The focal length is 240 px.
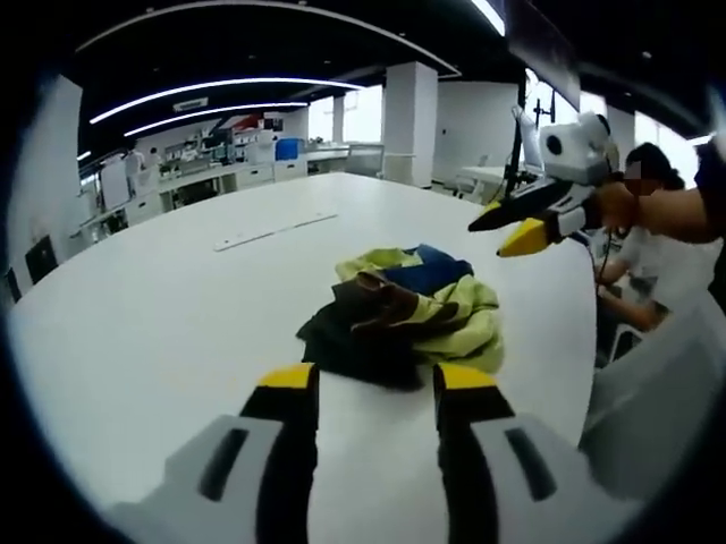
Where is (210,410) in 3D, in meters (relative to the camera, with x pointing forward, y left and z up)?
(0.143, 0.138, -0.120)

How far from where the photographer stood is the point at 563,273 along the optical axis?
0.36m

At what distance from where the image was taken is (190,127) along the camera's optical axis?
154.93 inches

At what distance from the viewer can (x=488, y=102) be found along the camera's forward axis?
137.76 inches

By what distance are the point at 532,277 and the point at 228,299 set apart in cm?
46.8

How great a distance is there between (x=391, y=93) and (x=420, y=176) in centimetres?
174.6

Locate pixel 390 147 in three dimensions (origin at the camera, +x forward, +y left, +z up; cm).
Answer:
(416.1, -33.9, 230.8)

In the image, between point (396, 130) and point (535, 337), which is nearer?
point (535, 337)

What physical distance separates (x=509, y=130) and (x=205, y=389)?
5105 mm

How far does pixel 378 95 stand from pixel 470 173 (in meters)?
4.00

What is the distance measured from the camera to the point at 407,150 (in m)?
3.93

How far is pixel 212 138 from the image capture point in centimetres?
418.4

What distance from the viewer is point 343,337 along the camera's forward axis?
21.2 centimetres

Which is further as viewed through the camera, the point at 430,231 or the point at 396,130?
the point at 396,130

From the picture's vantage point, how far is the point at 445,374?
101 millimetres

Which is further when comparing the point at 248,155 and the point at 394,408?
the point at 248,155

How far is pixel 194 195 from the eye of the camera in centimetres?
226.5
